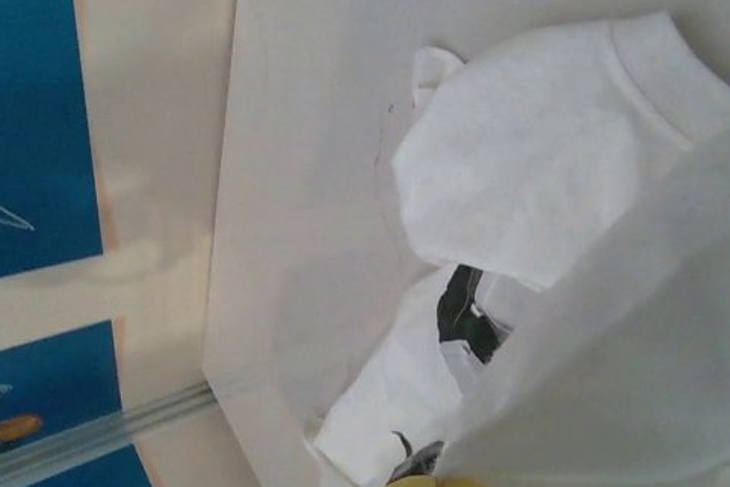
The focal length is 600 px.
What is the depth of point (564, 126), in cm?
26.5
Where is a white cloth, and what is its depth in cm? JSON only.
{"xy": [538, 144], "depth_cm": 27.6}
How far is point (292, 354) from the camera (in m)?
0.64
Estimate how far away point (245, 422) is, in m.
0.86
